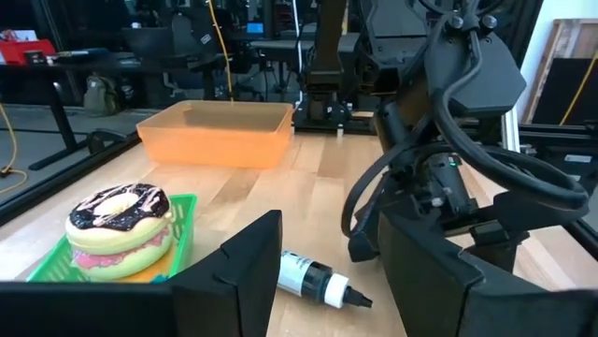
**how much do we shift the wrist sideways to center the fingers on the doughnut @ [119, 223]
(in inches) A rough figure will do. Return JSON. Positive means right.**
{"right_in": -6}

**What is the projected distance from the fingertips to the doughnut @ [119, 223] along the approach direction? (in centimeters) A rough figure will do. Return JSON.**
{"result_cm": 12}

